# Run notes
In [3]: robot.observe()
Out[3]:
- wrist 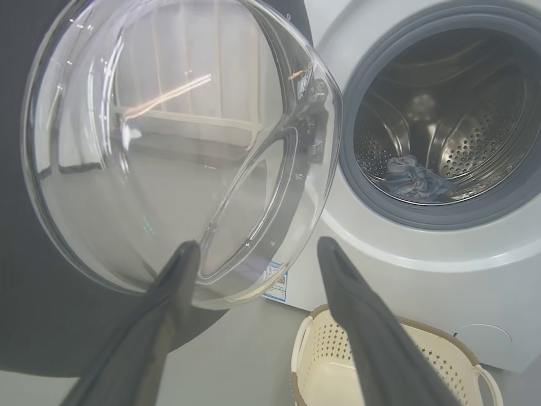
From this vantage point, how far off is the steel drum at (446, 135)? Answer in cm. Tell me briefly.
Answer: I'd say 72.8 cm.
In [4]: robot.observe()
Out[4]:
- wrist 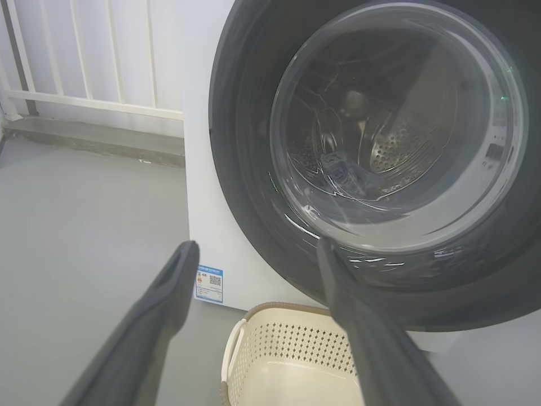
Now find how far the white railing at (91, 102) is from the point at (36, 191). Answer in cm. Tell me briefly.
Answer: Just about 56.2 cm.
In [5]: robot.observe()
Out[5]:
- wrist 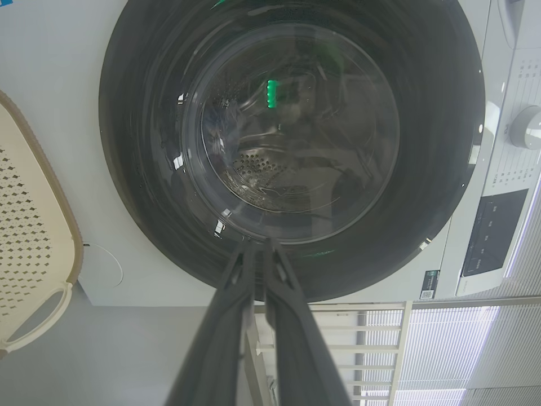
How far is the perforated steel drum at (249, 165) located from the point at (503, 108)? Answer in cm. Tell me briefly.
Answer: Somewhere around 34.1 cm.
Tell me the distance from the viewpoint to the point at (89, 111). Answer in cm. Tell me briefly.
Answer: Around 38.9 cm.
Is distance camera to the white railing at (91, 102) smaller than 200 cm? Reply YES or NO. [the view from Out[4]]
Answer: YES
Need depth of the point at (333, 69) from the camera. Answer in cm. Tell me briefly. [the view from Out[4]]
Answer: 39.1 cm or so.
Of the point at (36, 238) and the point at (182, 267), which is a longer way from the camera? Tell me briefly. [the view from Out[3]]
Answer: Farther: the point at (36, 238)
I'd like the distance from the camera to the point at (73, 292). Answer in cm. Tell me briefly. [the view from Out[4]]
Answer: 66.2 cm or so.
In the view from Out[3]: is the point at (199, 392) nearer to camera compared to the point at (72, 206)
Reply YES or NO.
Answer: NO
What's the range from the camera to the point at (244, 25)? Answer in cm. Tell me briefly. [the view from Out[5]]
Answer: Estimated at 33.2 cm.
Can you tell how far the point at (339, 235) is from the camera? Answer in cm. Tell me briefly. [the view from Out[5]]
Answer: It's 41.6 cm away.
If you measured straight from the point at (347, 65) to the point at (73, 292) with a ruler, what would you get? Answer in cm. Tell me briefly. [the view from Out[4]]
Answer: 77.9 cm or so.
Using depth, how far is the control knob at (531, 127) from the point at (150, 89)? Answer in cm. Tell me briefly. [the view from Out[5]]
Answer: About 48.6 cm.
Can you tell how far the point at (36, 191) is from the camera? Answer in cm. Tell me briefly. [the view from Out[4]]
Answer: Looks like 105.2 cm.
